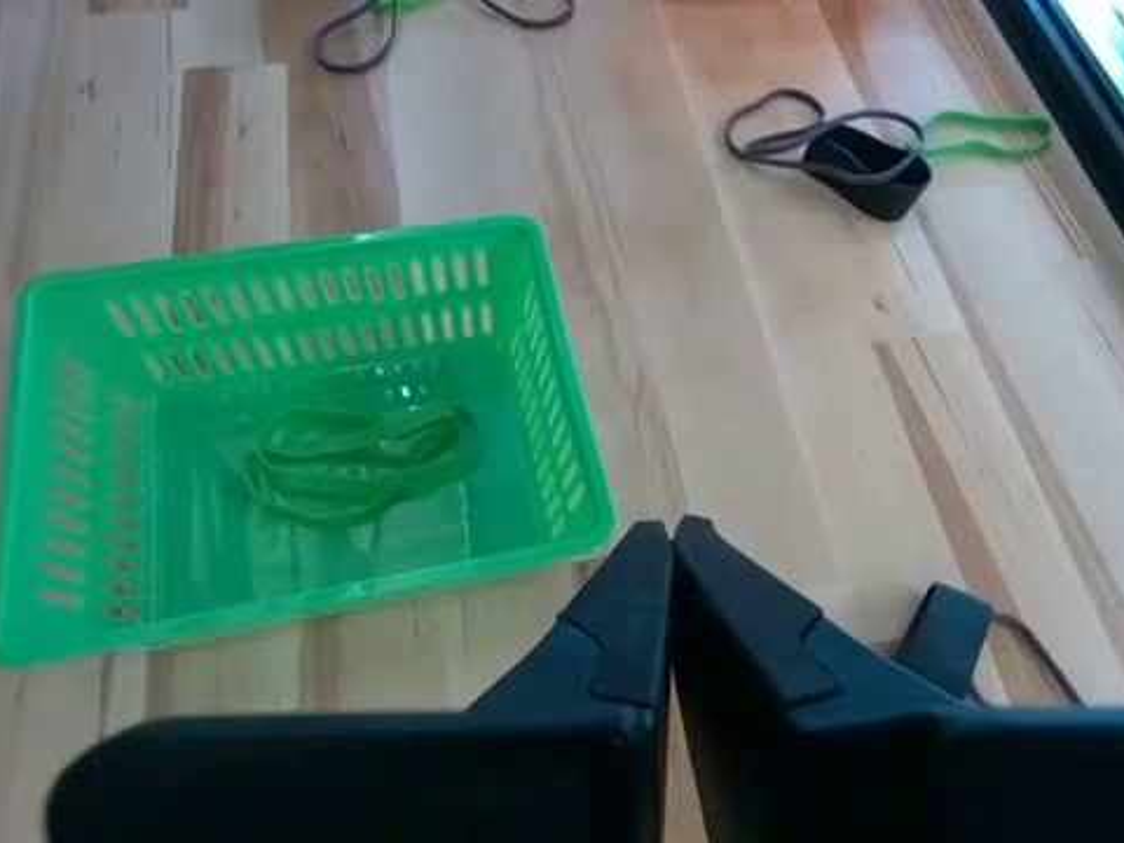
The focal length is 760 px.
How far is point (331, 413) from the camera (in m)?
0.262
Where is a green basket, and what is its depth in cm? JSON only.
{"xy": [389, 319], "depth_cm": 26.3}
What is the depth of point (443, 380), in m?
0.275
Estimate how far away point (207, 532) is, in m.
0.243
